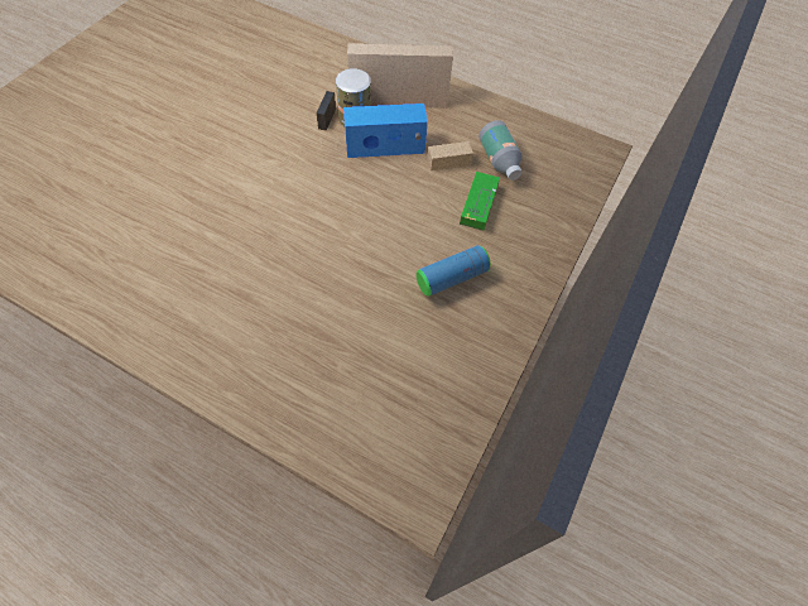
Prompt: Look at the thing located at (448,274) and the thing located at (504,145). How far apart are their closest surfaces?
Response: approx. 19.7 centimeters

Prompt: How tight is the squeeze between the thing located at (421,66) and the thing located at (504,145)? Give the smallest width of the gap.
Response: approx. 13.4 centimeters

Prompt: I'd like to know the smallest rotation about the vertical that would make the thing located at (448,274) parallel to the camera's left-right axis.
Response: approx. 27°

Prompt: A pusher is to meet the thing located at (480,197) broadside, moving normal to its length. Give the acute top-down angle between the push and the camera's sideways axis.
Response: approx. 15°

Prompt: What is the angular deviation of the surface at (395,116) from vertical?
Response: approx. 89°

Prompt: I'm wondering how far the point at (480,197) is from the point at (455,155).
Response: approx. 11.6 centimeters

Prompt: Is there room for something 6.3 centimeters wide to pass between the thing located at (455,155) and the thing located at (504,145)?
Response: no

